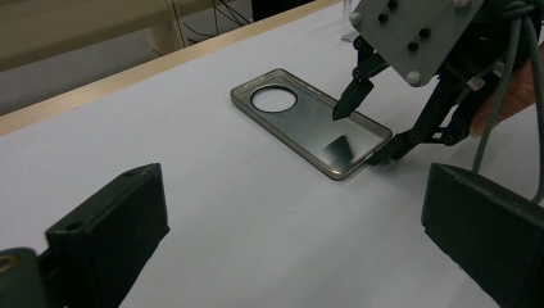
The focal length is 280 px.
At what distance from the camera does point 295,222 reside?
20.8 centimetres

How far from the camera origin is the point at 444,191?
84 mm

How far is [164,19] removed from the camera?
1551mm

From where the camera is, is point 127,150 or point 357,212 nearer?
point 357,212

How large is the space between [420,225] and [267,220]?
112mm

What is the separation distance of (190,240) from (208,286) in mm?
38

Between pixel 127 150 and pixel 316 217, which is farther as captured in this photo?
pixel 127 150

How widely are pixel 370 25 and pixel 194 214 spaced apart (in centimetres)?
17.6

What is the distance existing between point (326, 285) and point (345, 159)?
11.3 centimetres

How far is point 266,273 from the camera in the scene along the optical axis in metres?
0.18

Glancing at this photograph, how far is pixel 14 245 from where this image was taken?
0.666 feet

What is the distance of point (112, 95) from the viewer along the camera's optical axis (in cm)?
34.8

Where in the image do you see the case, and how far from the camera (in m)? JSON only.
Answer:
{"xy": [308, 122], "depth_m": 0.290}

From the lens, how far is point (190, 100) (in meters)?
0.33

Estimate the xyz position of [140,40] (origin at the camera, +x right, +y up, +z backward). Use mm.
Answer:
(-1043, 906, -2197)

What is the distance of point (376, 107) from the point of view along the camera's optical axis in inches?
12.03

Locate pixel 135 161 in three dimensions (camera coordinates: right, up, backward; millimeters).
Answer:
(-130, -6, -263)
